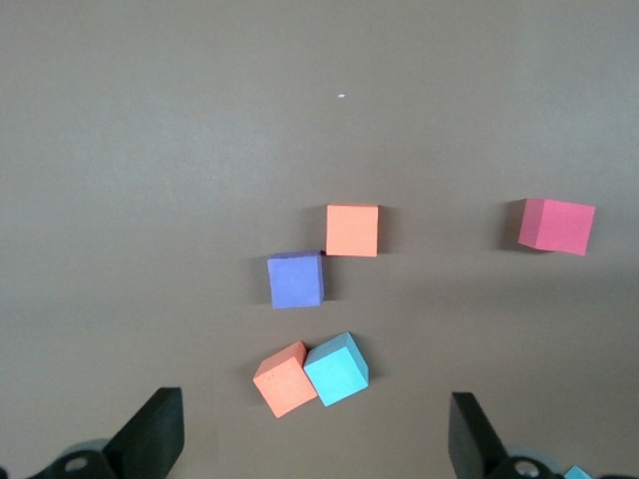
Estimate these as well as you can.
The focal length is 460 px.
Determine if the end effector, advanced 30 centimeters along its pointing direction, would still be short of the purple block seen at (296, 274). yes
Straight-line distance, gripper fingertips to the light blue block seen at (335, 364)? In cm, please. 40.9 centimeters
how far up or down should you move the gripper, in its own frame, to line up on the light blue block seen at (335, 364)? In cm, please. down 12.2 centimeters
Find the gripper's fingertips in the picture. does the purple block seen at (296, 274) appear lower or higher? higher
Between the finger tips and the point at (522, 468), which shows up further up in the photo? the finger tips
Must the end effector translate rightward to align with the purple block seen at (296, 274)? no
